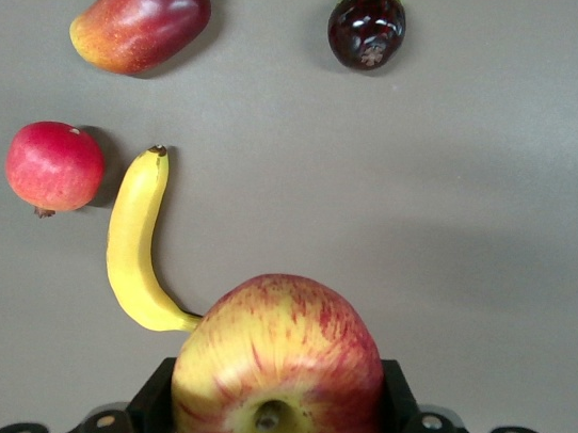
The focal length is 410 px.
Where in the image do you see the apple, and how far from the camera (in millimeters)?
[277, 382], 116 millimeters

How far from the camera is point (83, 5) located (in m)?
0.386

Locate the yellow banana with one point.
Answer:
[133,242]

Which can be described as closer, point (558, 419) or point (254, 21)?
point (254, 21)

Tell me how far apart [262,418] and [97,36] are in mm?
334

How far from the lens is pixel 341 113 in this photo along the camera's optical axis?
1.237 feet

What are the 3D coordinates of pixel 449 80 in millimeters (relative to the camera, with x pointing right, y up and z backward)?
(141, 119, -359)

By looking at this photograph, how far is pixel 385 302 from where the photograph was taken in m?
0.410

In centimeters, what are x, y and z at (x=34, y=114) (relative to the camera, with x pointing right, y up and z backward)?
(-24.8, 9.9, -41.5)

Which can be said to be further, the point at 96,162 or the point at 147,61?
the point at 96,162

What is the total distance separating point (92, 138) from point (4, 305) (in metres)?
0.224

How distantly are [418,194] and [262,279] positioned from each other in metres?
0.276

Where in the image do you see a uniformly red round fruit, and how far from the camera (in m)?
(53, 166), 0.352 m

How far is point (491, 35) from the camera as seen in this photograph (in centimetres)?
34.7

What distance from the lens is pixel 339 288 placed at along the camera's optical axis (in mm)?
413

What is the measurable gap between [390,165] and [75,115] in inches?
12.08

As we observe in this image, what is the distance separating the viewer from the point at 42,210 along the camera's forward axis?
1.268 ft

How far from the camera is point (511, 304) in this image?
39.4 centimetres

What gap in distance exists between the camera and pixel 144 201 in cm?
38.4

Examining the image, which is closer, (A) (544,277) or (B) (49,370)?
(A) (544,277)
